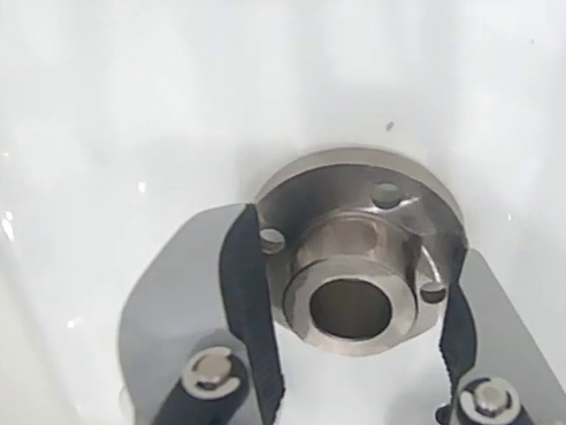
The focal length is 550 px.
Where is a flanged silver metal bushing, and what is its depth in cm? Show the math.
Position in the image: (358, 232)
Endpoints: (347, 148), (382, 351)
Span in the image = √((382 - 347)² + (351 - 148)²) = 206 px
Actual span ≈ 4.9 cm
Distance = focal length × actual span / span in the image = 550 × 4.9 / 206 = 13.1 cm
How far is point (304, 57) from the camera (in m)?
0.113
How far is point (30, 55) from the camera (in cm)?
11.8
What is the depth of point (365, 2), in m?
0.106
